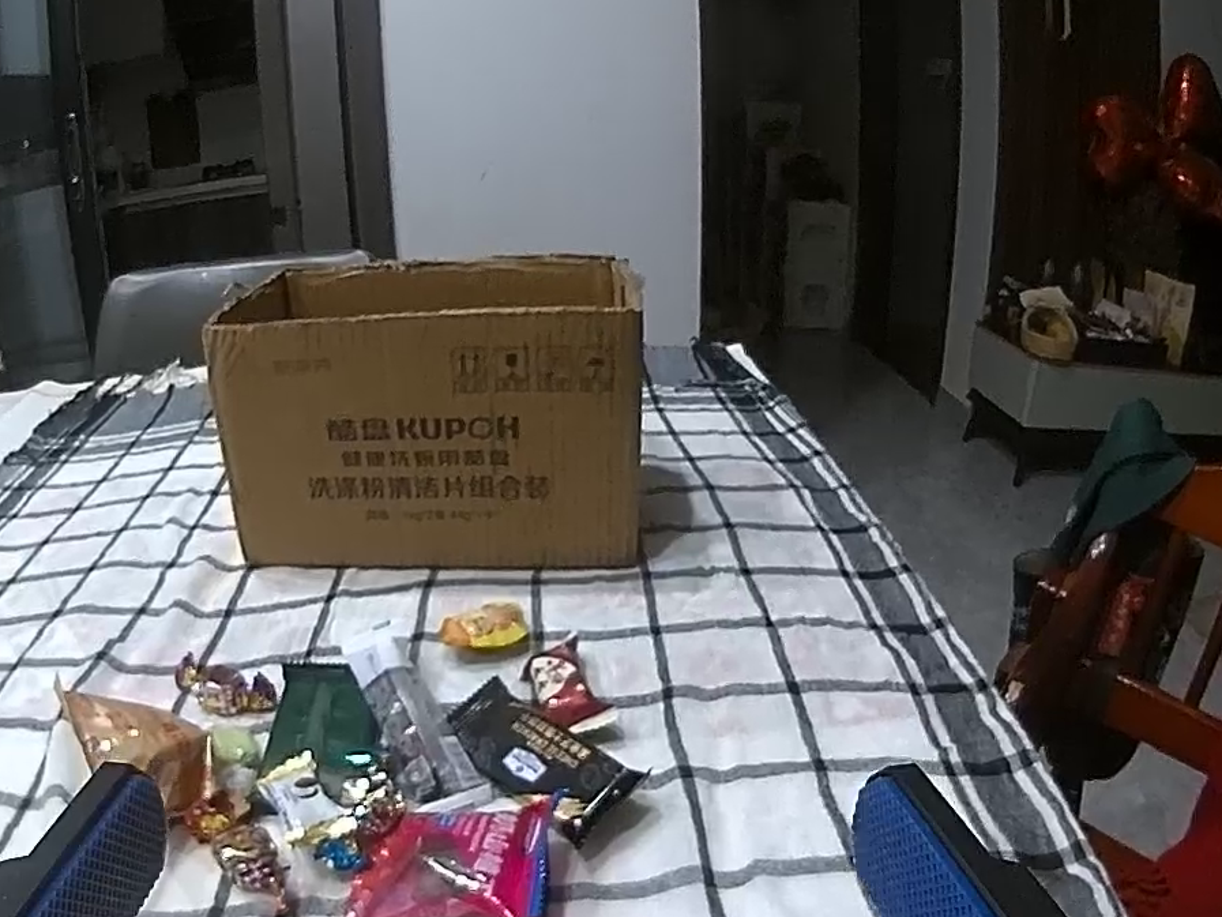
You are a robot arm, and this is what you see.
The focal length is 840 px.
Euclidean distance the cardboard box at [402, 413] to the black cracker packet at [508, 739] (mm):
183
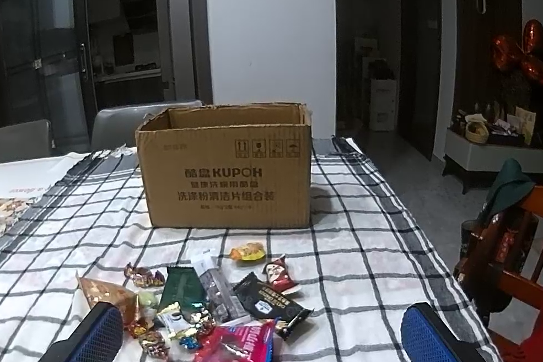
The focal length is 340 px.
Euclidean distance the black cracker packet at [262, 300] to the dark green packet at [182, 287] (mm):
91
